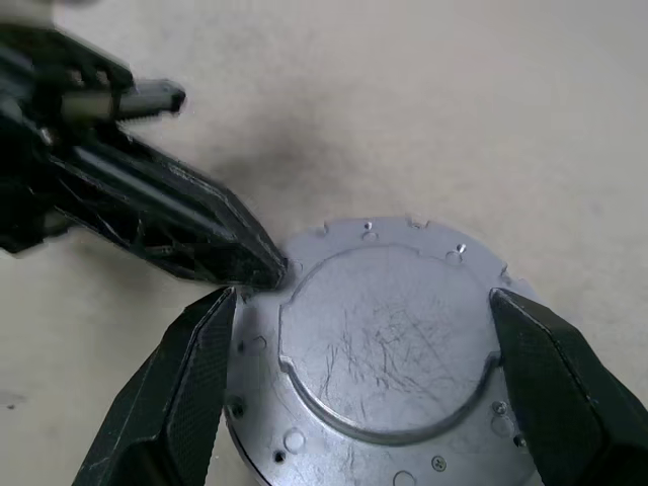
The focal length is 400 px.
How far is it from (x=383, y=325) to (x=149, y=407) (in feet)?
0.185

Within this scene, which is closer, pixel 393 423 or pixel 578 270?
pixel 393 423

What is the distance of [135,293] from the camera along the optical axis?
12.8 cm

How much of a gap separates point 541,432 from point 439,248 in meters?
0.051

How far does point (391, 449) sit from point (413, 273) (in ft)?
0.143

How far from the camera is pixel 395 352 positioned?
9.5 cm

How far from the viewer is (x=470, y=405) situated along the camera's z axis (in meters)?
0.088

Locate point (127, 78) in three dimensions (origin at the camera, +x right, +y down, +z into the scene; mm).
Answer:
(-52, -45, 109)

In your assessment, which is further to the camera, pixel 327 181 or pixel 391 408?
pixel 327 181

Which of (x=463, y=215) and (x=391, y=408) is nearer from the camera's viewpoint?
(x=391, y=408)

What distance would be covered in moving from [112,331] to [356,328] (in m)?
0.076

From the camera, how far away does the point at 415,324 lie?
9.9 centimetres

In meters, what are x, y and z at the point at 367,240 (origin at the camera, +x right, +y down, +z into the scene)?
(0.014, 0.000, 0.114)

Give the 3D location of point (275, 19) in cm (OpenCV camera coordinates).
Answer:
(-2.6, -13.6, 24.4)

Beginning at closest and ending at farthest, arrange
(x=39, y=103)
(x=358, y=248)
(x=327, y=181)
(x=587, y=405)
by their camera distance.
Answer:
(x=587, y=405), (x=39, y=103), (x=358, y=248), (x=327, y=181)

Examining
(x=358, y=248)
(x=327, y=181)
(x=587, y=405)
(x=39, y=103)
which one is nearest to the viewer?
(x=587, y=405)

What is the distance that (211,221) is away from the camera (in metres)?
0.096

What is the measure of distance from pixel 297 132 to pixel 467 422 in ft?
0.446

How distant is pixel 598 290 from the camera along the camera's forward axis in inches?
4.98

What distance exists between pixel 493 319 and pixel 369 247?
0.037m

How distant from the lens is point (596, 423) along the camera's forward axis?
0.061 metres

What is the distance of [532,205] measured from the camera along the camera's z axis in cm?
14.9

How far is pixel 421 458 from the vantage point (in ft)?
0.272
